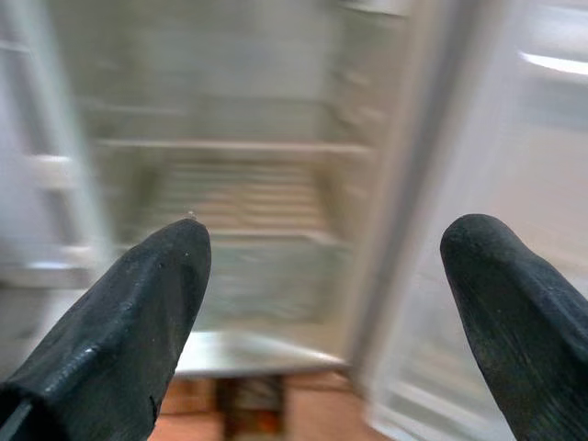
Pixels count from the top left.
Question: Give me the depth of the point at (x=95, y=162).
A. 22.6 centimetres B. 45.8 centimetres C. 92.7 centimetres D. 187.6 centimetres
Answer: B

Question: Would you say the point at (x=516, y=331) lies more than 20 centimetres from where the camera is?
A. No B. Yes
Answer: A

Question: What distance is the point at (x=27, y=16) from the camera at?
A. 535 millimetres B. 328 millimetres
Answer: B

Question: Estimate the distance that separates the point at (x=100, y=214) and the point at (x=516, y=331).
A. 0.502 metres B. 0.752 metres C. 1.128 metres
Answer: A

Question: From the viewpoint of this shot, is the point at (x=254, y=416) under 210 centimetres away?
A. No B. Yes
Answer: B

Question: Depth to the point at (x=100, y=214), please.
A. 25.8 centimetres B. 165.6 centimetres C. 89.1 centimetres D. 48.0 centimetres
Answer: D

